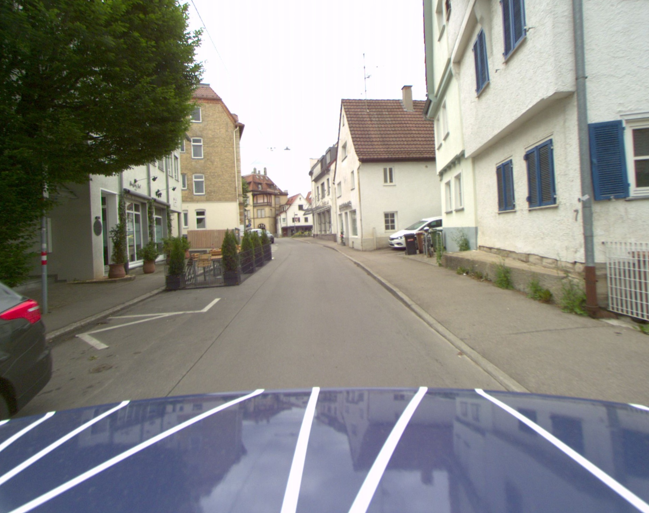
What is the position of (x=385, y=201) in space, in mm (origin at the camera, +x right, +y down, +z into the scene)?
(3356, -3104, 17557)

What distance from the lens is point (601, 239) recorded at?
14.3 feet

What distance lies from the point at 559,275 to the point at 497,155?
3437 millimetres

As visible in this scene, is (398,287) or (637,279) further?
(398,287)

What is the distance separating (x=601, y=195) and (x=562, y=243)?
37.6 inches

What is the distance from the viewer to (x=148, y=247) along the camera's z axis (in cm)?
1135

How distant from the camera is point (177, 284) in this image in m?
8.70

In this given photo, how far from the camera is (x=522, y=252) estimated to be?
251 inches

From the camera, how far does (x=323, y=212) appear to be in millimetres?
35084

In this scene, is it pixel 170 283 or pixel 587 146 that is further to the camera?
pixel 170 283

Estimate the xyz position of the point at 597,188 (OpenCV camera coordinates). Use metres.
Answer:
(3.63, -0.92, 4.26)

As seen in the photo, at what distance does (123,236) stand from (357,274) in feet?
24.6

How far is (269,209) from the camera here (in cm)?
7258

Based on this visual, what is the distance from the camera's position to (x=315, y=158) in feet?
137

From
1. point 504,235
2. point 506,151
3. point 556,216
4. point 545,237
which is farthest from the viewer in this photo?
point 504,235

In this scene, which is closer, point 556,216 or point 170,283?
point 556,216

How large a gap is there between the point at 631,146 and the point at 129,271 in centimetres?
1395

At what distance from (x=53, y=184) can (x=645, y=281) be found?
8925 millimetres

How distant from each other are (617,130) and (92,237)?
12.0 meters

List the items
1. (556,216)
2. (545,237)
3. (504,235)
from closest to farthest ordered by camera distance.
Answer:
1. (556,216)
2. (545,237)
3. (504,235)

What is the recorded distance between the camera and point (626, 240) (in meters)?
4.32

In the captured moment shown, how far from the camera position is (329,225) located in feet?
111

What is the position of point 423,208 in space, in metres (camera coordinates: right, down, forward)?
(5.53, -2.73, 17.82)
